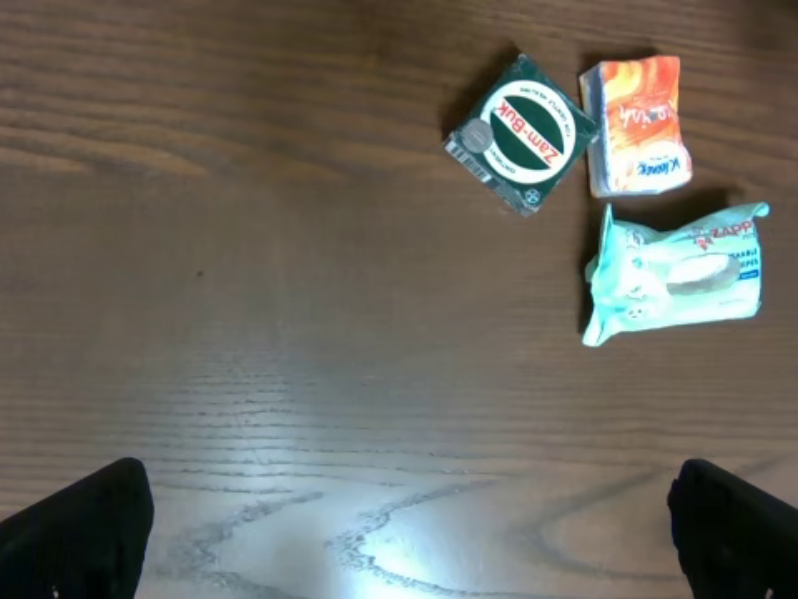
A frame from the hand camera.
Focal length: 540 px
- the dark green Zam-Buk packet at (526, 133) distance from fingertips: 9.7 inches
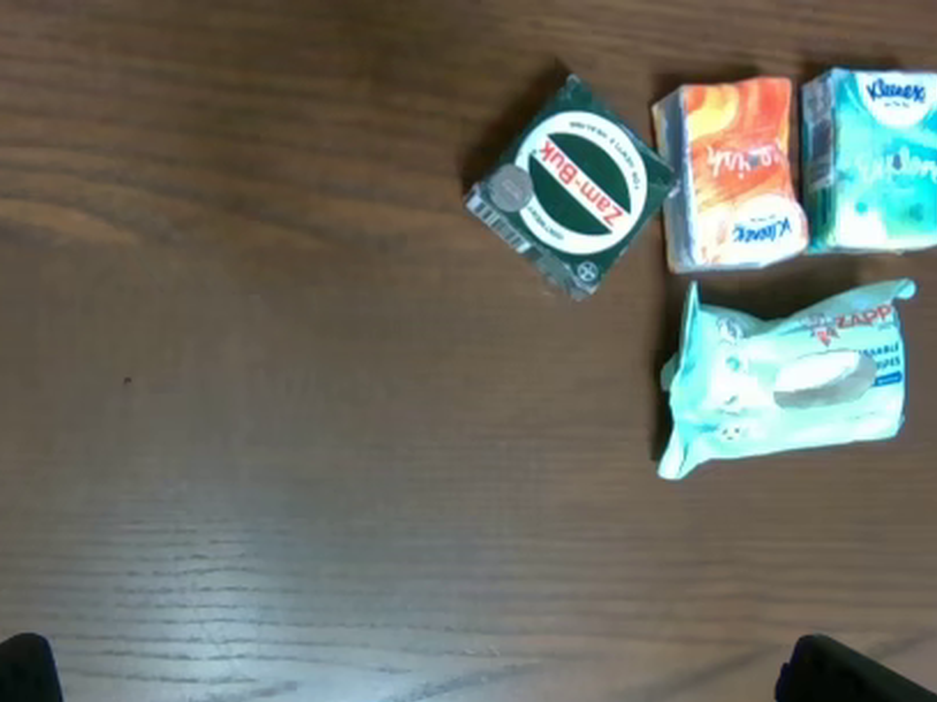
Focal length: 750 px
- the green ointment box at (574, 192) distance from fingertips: 9.6 inches
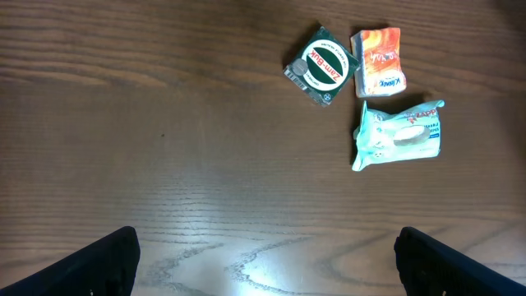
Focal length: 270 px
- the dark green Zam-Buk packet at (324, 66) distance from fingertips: 9.7 inches
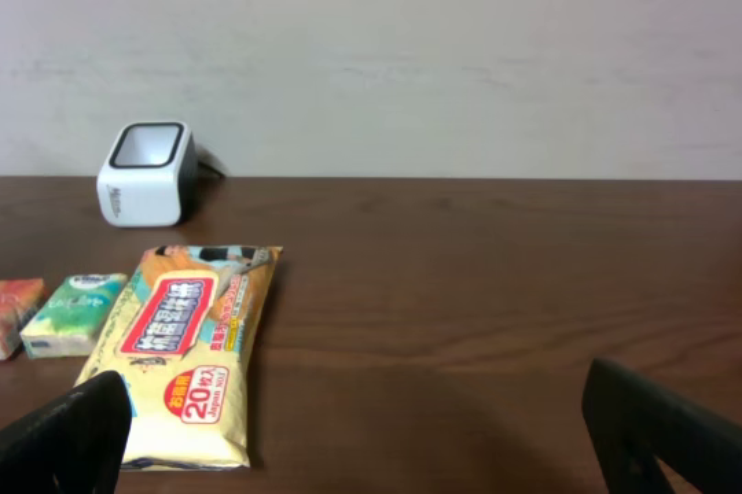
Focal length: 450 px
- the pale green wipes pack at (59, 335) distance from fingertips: 11.8 inches
